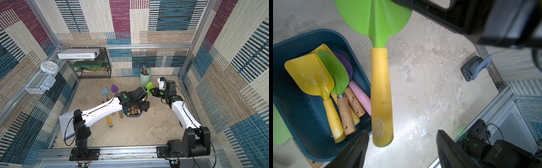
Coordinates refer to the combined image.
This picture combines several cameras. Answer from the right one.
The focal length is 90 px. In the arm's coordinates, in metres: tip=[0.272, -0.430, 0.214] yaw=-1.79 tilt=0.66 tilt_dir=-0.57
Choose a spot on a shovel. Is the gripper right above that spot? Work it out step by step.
Shovel: at (381, 72)
Going straight down, the gripper lands at: (386, 109)
Error right in the picture ≈ -0.023 m
Error up in the picture ≈ 0.058 m
Picture right, in the arm's axes = (cos(yaw), sin(yaw)) = (cos(-1.79), sin(-1.79)) = (-0.217, -0.976)
Picture up, in the arm's axes = (-sin(yaw), cos(yaw)) = (0.976, -0.217)
Move = error right · picture right + error up · picture up = -0.023 · (-0.217, -0.976) + 0.058 · (0.976, -0.217) = (0.062, 0.010) m
New position = tip + move = (0.272, -0.430) + (0.062, 0.010) = (0.334, -0.420) m
Length of the move = √(0.062² + 0.010²) = 0.063 m
Lined up (within 0.02 m)? 0.063 ≥ 0.02, so no
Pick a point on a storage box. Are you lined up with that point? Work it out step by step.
Storage box: at (294, 116)
Going straight down, the gripper lands at: (386, 109)
Error right in the picture ≈ -0.189 m
Error up in the picture ≈ -0.002 m
Picture right, in the arm's axes = (cos(yaw), sin(yaw)) = (cos(-1.79), sin(-1.79)) = (-0.217, -0.976)
Picture up, in the arm's axes = (-sin(yaw), cos(yaw)) = (0.976, -0.217)
Move = error right · picture right + error up · picture up = -0.189 · (-0.217, -0.976) + (-0.002) · (0.976, -0.217) = (0.039, 0.185) m
New position = tip + move = (0.272, -0.430) + (0.039, 0.185) = (0.311, -0.245) m
Length of the move = √(0.039² + 0.185²) = 0.189 m
Lined up (within 0.02 m)? 0.189 ≥ 0.02, so no
